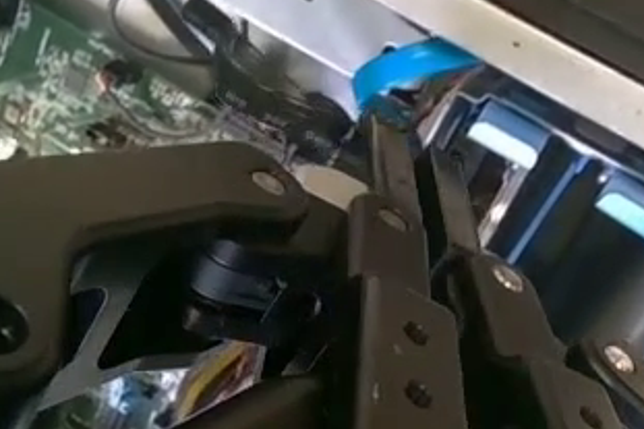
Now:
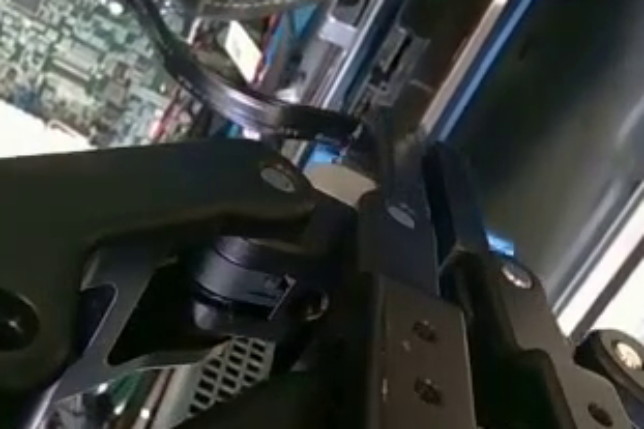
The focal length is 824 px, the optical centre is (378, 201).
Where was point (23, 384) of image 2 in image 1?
on the gripper
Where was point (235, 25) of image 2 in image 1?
hidden
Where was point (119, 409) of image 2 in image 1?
out of view
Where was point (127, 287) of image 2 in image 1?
on the gripper
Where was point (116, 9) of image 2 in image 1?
hidden
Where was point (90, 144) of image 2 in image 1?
hidden
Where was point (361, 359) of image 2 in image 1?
on the gripper
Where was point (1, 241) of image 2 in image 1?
on the gripper
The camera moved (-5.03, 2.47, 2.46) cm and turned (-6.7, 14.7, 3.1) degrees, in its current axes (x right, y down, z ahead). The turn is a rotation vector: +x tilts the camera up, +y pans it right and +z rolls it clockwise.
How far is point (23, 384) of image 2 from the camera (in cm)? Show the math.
In image 1: it moves with the camera, so can't triangulate
Estimated depth ≈ 6.8 cm
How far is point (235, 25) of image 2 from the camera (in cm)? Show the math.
In image 1: hidden, so can't triangulate
Estimated depth ≈ 26.5 cm
